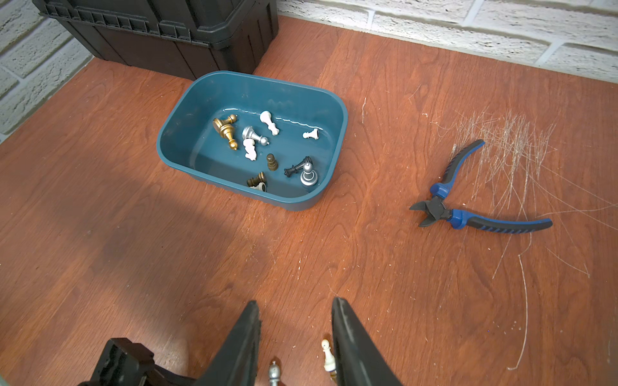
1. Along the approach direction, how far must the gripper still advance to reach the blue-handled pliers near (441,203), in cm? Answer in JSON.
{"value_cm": 17.4}
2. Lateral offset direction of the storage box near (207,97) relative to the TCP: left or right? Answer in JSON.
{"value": "left"}
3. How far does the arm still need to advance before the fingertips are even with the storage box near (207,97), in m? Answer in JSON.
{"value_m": 0.320}
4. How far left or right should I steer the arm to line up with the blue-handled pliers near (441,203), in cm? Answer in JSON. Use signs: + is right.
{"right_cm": 17.6}
